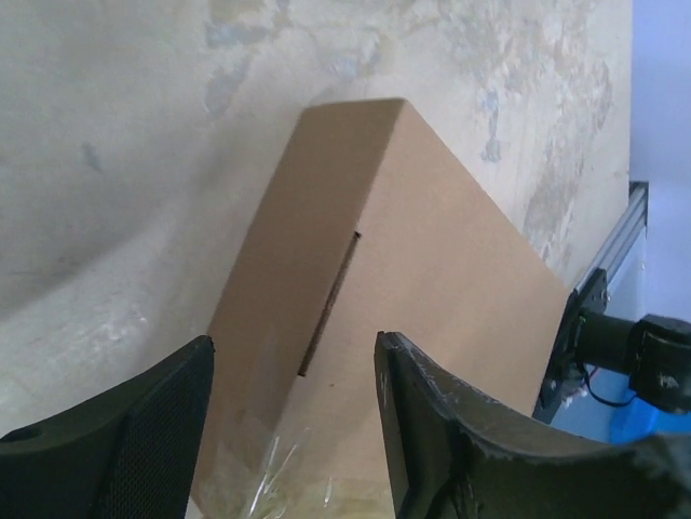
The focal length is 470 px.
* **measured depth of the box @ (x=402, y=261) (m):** 0.205
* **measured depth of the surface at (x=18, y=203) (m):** 0.151
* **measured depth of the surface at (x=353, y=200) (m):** 0.187
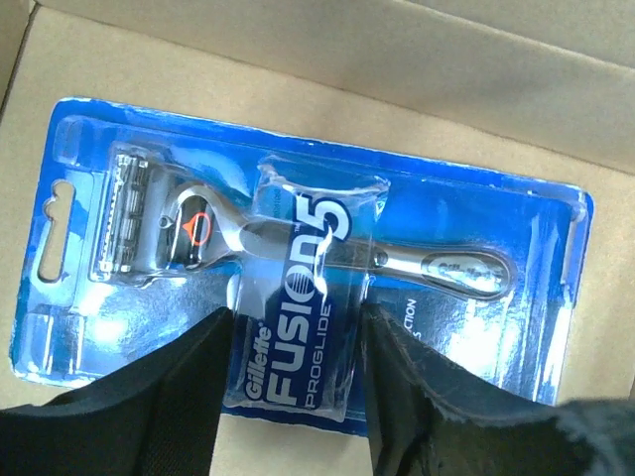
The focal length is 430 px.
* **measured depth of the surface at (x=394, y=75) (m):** 0.132
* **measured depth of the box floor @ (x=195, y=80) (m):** 0.155
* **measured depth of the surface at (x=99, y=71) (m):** 0.154
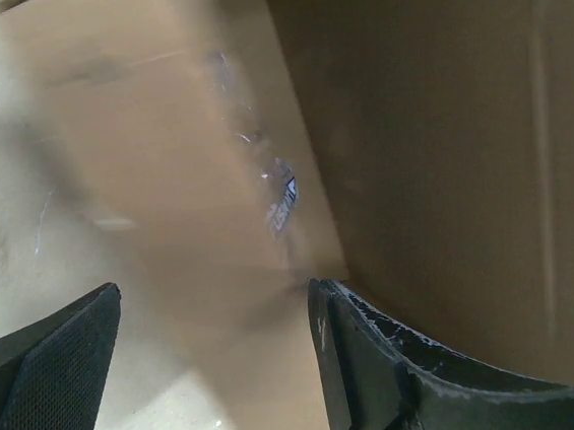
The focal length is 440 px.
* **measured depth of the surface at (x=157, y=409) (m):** 0.278
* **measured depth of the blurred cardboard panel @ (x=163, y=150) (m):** 0.123
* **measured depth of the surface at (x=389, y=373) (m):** 0.081
